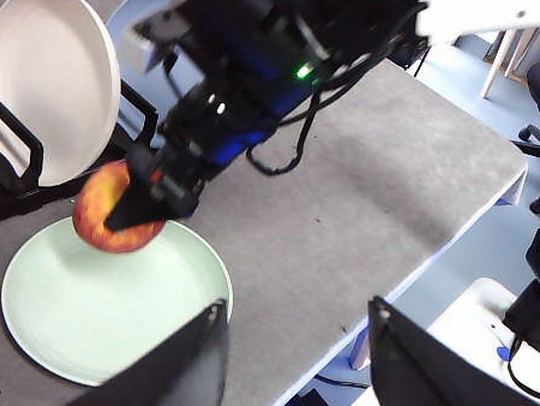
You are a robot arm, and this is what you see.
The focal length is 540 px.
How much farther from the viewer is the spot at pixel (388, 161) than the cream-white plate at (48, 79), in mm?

I'd say 231 mm.

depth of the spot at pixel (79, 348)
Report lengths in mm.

I'd estimate 478 mm.

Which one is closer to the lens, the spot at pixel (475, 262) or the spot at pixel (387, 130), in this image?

It looks like the spot at pixel (387, 130) is nearer.

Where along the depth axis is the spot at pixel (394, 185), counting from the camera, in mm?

The spot at pixel (394, 185) sits about 783 mm away.

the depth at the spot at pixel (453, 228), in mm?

748 mm.

